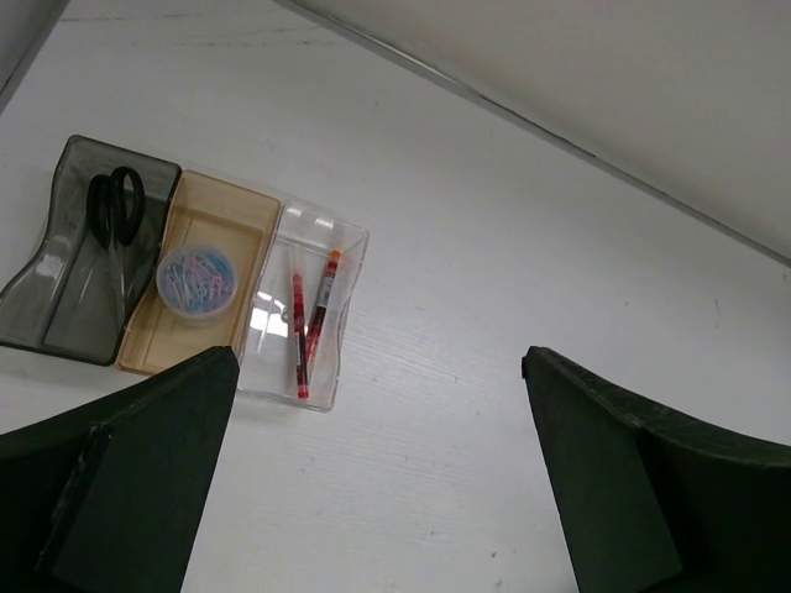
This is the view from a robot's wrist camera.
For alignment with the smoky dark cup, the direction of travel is left.
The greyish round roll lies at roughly 377 millimetres from the camera.
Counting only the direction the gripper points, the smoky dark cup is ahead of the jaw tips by 161 millimetres.
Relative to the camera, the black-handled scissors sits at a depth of 380 millimetres.
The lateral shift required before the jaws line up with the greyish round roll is 150 millimetres to the left.
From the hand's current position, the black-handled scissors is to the left.
